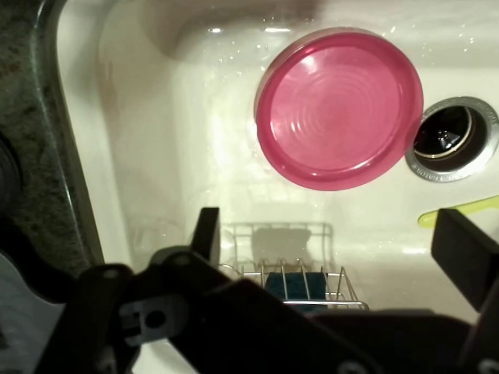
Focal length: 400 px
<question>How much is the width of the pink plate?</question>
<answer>18.4cm</answer>
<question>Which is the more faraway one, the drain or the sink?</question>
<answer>The drain</answer>
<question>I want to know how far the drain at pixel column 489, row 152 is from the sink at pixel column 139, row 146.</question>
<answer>41.5cm</answer>
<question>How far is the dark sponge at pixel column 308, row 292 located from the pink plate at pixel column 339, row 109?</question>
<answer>20.8cm</answer>
